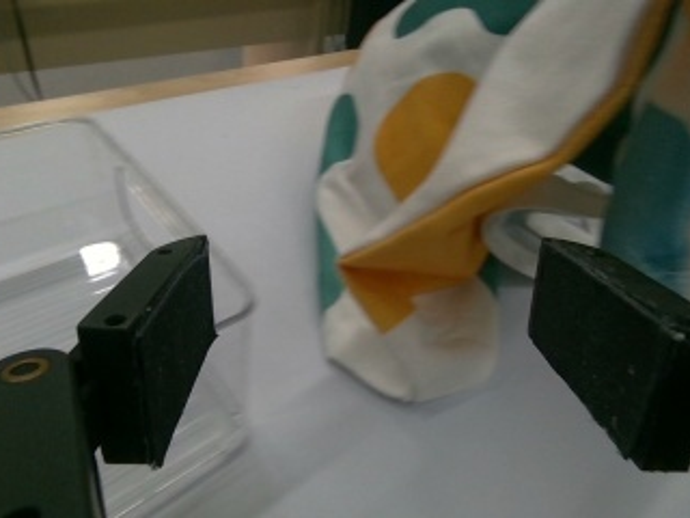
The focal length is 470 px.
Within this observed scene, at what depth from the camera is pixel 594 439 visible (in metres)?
0.21

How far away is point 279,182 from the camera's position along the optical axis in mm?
339

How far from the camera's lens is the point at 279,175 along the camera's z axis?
346 millimetres

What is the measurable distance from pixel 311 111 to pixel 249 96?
66 millimetres

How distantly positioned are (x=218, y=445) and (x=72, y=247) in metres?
0.16

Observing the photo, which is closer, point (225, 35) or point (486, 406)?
point (486, 406)

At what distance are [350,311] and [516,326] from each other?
0.09m

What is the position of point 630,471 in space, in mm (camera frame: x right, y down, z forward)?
(121, 90, 202)

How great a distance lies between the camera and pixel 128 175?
0.663 ft

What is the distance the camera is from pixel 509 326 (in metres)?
0.26

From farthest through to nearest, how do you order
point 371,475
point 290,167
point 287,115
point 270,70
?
point 270,70 → point 287,115 → point 290,167 → point 371,475

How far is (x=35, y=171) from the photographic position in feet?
0.94

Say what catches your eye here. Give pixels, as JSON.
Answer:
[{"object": "clear box", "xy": [7, 249]}, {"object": "bag", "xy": [516, 184]}]

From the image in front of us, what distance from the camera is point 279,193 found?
33.0 centimetres

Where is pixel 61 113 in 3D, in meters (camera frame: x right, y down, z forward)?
(-0.264, -0.136, 0.423)

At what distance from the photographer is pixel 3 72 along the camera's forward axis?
123.9 cm

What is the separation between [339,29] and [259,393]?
192.5 centimetres

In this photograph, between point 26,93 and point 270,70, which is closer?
point 270,70
